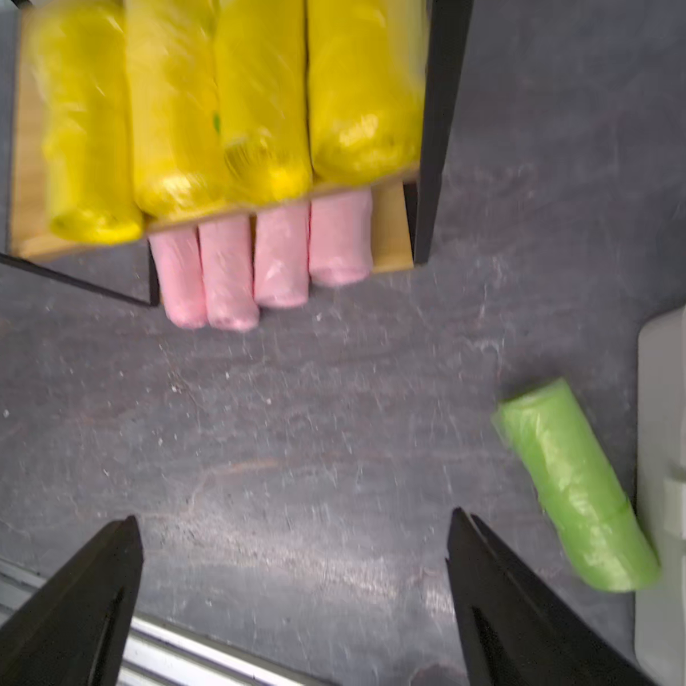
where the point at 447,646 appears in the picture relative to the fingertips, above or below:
below
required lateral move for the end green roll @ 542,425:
right
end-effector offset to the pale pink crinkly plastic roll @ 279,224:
1.1 cm to the left, 1.2 cm up and 29.5 cm forward
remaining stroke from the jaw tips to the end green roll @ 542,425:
16.6 cm
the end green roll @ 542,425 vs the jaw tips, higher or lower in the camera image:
higher
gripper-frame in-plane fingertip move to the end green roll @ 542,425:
18.8 cm to the right and 9.8 cm down
